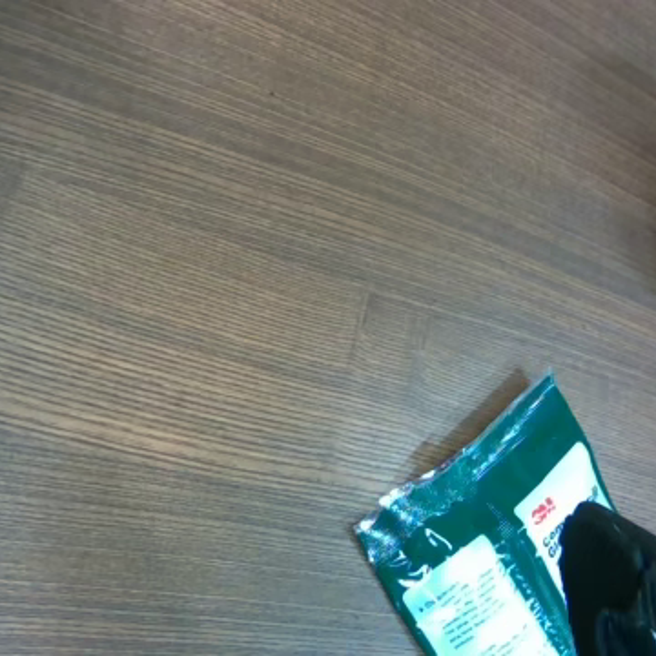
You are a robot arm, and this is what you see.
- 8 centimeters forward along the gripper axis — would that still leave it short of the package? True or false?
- true
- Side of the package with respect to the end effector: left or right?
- right
